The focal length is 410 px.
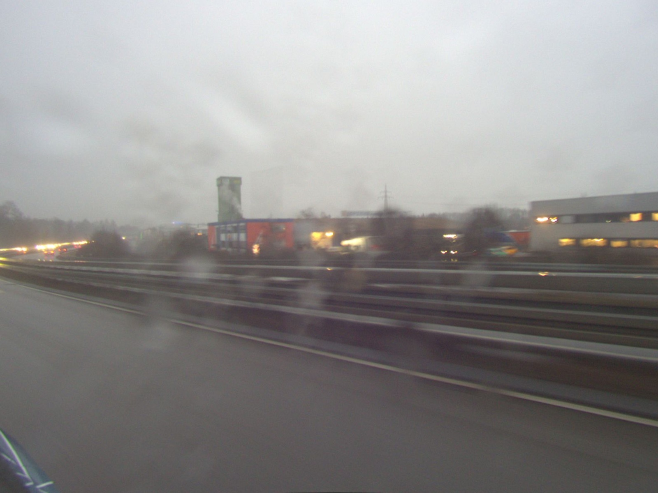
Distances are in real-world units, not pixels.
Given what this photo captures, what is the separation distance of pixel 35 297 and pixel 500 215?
4174 cm

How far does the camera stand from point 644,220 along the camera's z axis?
2286 inches

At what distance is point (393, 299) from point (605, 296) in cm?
287

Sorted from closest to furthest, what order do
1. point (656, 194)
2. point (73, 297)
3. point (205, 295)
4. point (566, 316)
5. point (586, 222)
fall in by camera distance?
point (566, 316)
point (205, 295)
point (73, 297)
point (656, 194)
point (586, 222)

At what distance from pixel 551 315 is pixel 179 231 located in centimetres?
4819

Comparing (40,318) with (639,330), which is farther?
(40,318)

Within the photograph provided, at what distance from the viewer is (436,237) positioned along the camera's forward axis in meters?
29.2

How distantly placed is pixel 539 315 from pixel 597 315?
58cm

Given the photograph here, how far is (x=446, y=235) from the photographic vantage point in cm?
2865

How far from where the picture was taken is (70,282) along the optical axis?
61.4 ft

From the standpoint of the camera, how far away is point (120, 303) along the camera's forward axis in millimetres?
12023

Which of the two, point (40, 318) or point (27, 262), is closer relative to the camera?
point (40, 318)

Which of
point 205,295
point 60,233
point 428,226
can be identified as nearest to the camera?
point 60,233

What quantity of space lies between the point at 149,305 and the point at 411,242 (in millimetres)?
21633

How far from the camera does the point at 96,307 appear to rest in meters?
11.9

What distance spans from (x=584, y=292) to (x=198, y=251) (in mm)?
46177

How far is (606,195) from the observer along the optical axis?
6201 centimetres

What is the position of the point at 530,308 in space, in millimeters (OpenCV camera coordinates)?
(2654, 792, 5348)

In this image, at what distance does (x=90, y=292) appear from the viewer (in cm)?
1581

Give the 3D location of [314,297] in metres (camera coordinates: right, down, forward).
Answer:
(-0.26, 0.90, 7.39)

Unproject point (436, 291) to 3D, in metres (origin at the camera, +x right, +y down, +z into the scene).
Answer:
(1.65, 0.66, 6.27)

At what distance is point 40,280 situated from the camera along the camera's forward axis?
23.0 meters

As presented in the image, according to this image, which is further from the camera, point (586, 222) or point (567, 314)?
point (586, 222)
